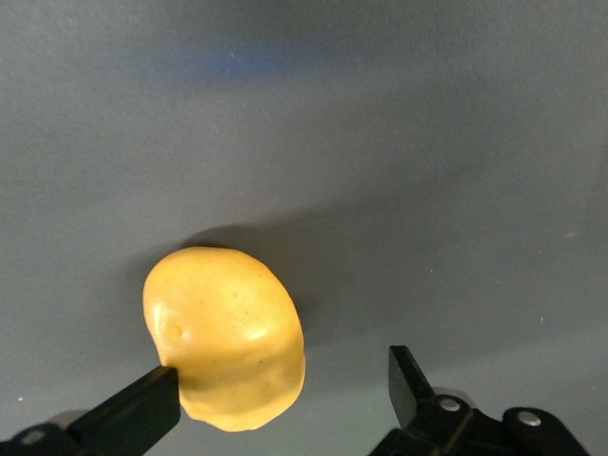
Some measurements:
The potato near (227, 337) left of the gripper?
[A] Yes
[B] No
[A] Yes
